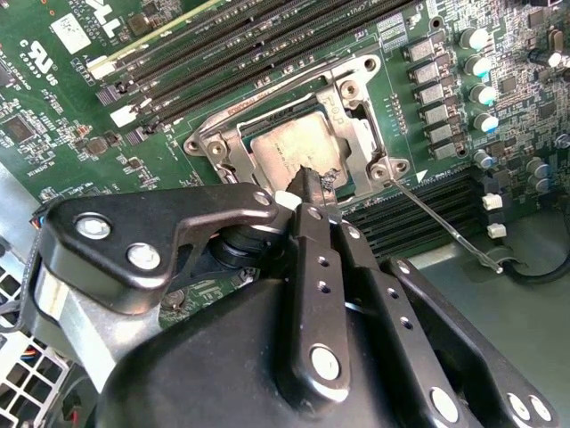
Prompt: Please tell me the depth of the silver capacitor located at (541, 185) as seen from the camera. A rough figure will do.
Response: roughly 7 in

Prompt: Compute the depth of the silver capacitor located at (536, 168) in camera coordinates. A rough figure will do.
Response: roughly 7 in

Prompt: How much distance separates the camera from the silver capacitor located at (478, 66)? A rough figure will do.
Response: roughly 6 in

